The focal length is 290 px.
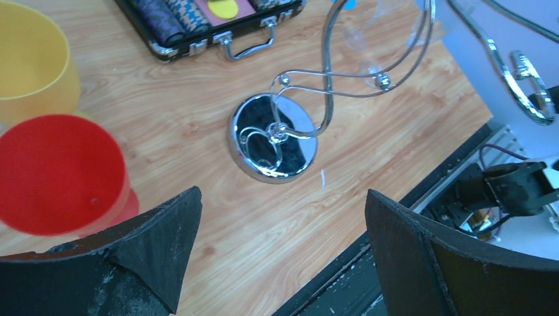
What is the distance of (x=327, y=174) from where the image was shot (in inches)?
18.67

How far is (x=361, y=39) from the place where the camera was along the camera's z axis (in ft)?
2.014

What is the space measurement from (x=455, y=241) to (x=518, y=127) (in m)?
0.847

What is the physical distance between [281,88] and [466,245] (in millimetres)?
441

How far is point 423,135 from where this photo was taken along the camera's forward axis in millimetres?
597

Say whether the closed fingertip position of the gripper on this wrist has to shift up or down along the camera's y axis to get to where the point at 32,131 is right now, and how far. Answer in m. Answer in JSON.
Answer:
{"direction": "up", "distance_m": 0.038}

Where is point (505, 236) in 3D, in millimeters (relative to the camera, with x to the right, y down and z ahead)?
(474, 162, 603)

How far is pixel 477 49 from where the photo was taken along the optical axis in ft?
2.312

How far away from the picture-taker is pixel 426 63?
0.682 meters

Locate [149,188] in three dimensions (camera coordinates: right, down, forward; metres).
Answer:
(-0.172, 0.036, 0.362)

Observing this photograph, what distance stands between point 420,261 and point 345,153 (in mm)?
419

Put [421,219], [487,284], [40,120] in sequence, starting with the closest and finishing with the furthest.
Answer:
[487,284] → [421,219] → [40,120]

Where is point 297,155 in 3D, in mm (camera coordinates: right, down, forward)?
(20, -9, 440)

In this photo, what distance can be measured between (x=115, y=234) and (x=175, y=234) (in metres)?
0.029

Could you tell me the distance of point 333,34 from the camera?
0.584m

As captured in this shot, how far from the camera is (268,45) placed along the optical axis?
0.496 meters

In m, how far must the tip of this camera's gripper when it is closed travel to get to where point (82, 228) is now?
0.140

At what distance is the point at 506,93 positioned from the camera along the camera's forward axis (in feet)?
2.306

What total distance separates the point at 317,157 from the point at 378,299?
9.49 inches

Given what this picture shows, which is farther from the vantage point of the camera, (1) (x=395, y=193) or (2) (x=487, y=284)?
(1) (x=395, y=193)

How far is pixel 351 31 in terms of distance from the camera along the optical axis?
609 mm

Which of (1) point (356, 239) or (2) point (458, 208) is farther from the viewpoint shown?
(2) point (458, 208)

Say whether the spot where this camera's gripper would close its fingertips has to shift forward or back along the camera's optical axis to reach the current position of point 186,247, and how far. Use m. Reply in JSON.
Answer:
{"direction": "back", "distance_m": 0.022}

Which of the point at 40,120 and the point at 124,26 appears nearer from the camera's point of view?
the point at 40,120

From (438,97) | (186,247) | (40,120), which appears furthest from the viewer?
(438,97)

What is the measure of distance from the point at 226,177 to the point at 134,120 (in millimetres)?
144

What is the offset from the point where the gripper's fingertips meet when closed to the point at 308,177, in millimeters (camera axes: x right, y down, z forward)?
(40, 10, 309)
